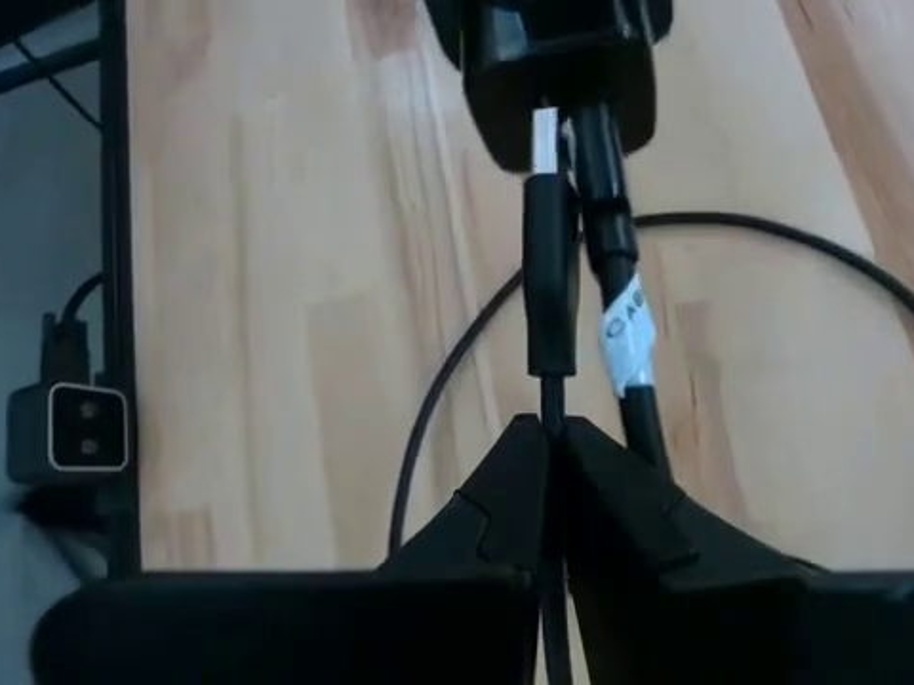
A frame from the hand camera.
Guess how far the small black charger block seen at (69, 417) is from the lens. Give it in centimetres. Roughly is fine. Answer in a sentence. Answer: The small black charger block seen at (69, 417) sits 30 centimetres from the camera.
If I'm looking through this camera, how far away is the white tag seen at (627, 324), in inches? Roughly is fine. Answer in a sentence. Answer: From the viewpoint of this photo, the white tag seen at (627, 324) is 4 inches away.
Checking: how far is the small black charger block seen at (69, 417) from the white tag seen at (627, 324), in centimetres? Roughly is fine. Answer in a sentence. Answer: The direct distance between the small black charger block seen at (69, 417) and the white tag seen at (627, 324) works out to 31 centimetres.
